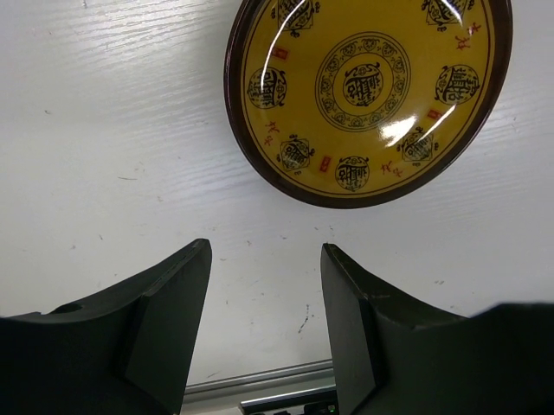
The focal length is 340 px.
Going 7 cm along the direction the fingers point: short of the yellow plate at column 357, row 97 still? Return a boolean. true
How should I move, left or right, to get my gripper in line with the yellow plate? To reach the yellow plate, the hand has to go right.
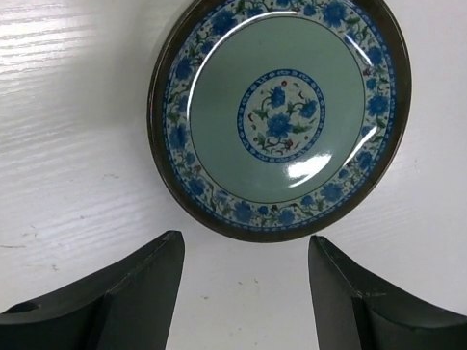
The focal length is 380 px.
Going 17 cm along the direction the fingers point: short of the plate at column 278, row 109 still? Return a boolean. false
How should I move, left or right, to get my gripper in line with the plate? To reach the plate, the hand has to go right.
